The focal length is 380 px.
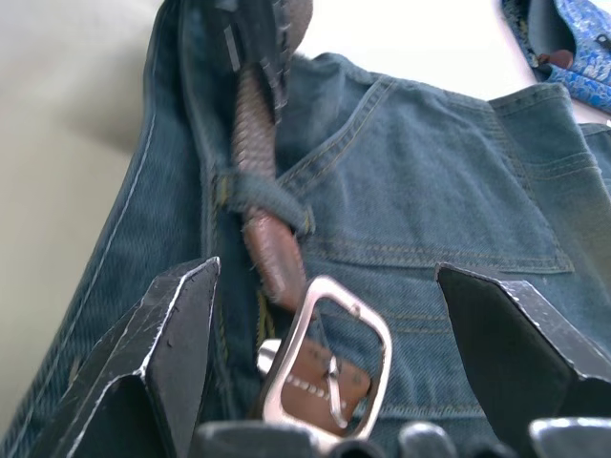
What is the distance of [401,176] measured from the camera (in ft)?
0.717

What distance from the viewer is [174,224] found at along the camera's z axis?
0.135 metres

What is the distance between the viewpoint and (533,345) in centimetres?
6.6

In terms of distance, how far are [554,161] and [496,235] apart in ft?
0.360

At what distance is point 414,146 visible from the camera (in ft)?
0.783

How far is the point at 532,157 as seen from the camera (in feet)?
0.962

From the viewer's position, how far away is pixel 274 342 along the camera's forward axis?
10.6 cm

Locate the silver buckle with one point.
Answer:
(328, 352)

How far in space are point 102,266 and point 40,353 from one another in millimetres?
30

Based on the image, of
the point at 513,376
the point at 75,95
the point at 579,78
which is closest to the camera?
the point at 513,376

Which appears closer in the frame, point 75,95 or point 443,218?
point 75,95

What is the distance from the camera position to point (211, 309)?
10.1 centimetres

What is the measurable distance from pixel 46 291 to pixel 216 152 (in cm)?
7.3

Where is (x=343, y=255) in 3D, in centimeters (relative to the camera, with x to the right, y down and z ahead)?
(1.7, 1.3, 16.9)

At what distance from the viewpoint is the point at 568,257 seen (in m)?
0.247

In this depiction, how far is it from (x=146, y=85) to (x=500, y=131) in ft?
0.858

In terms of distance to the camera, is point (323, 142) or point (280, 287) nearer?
point (280, 287)

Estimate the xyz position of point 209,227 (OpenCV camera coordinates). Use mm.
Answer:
(-33, 0, 127)
